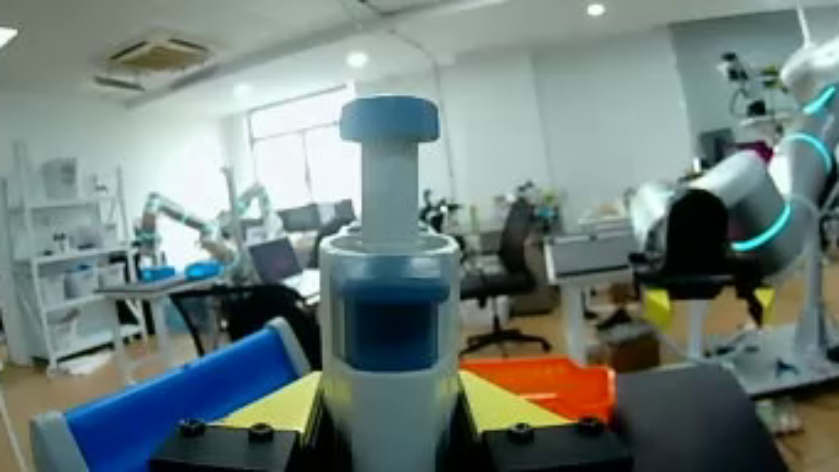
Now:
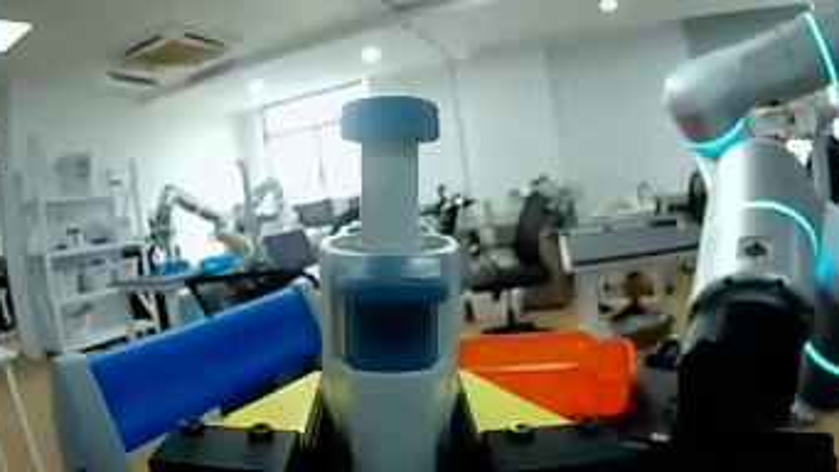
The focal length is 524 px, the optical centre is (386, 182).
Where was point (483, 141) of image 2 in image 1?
[469, 146]
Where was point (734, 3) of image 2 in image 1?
[721, 8]
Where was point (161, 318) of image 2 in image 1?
[147, 324]
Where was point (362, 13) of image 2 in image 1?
[348, 18]
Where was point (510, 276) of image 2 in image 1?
[495, 283]
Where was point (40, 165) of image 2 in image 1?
[26, 171]
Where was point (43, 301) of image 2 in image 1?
[30, 306]
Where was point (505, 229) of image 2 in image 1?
[491, 236]
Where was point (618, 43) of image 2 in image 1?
[605, 47]
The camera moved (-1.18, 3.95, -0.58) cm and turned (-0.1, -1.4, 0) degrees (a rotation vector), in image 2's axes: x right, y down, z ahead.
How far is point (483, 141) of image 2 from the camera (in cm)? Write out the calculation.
Same point in image 1: (469, 146)
Lens distortion: small
Without the rotation = (469, 146) rotated by (0.1, 1.4, 0) degrees = (482, 145)
Parallax in y = 145 - 141 = 4 px, too small to triangulate
Depth ~ 554.4 cm
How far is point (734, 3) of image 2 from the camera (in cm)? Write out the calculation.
Same point in image 1: (721, 8)
Lens distortion: too large to triangulate
Depth ~ 421.9 cm
